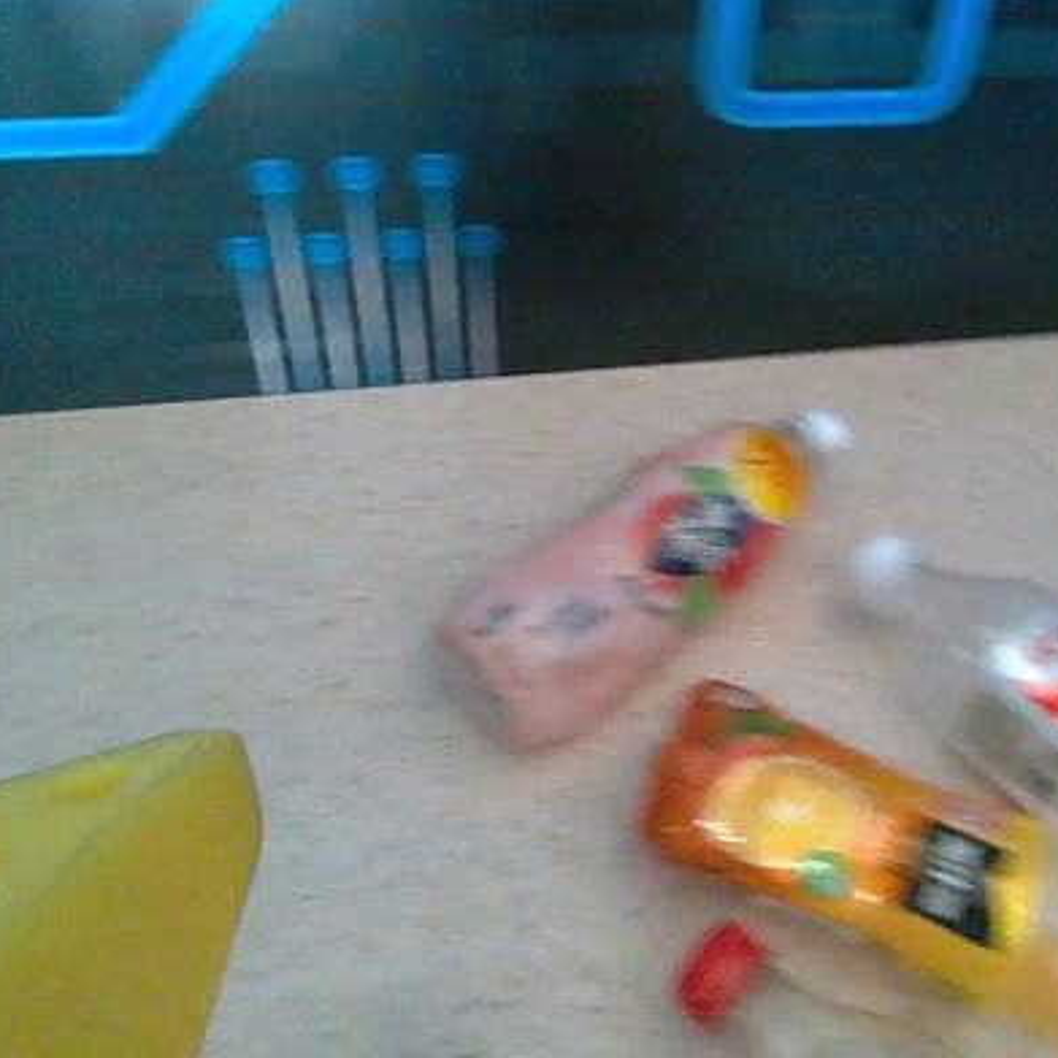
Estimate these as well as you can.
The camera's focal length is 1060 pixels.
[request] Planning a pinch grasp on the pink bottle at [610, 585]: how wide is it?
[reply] I'd say 6.7 cm.
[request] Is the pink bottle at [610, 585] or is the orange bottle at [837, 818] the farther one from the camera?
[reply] The pink bottle is deeper.
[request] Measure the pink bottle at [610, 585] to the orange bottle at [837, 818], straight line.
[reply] 12.1 cm or so.
